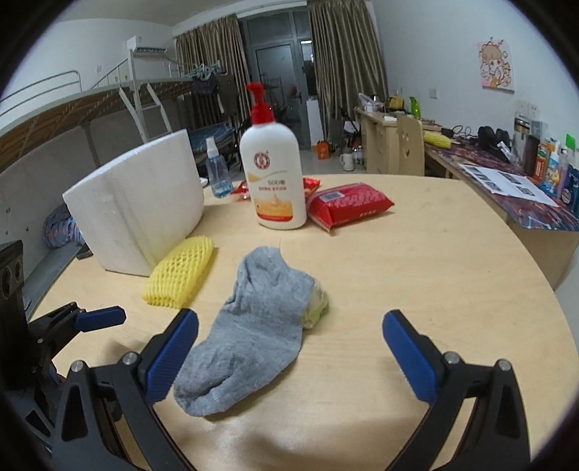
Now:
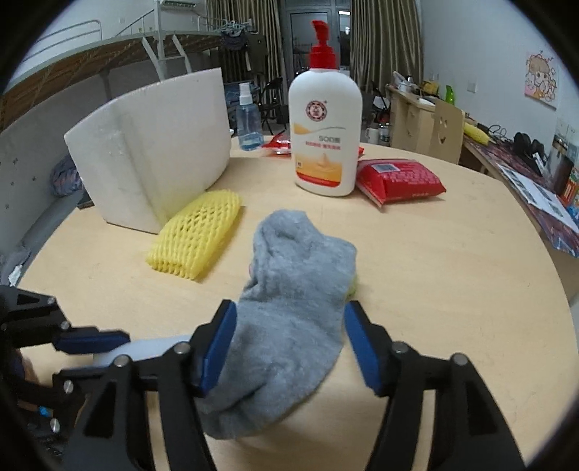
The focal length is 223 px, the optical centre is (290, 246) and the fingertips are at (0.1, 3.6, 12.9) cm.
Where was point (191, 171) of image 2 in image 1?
[171, 222]
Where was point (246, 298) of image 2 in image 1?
[225, 310]
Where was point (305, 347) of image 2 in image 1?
[264, 348]
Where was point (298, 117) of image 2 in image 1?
[250, 168]
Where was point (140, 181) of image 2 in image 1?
[131, 234]
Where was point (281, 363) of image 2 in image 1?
[240, 358]
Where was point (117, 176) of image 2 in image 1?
[111, 231]
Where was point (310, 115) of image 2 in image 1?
[258, 165]
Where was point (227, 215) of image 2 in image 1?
[202, 256]
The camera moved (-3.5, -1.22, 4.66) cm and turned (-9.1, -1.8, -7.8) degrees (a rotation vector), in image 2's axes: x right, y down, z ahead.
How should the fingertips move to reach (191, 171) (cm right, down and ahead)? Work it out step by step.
Match in image 1: (171, 222)
Lens distortion: too large to triangulate
Depth by eye: about 23.9 cm
Right of the camera: about -12.0 cm
Down from the camera: about -9.1 cm
Offset = (right, down, depth) - fingertips = (-12.0, -9.1, 23.9) - (0.1, 3.6, 12.9) = (-12.1, -12.7, 11.0) cm
Between the fingers? no
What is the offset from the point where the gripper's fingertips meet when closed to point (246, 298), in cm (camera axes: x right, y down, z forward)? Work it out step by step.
Match in image 1: (225, 310)
Lens distortion: too large to triangulate
Depth by eye: about 14.5 cm
Right of the camera = (x - centre x) * depth / focal length = (246 - 290) * 14.5 / 223 = -2.9 cm
Down from the camera = (y - centre y) * depth / focal length = (298 - 246) * 14.5 / 223 = 3.4 cm
Offset = (right, down, depth) - fingertips = (-2.9, 3.4, 14.5) - (0.1, 3.6, 12.9) = (-3.0, -0.2, 1.6) cm
Between the fingers? no
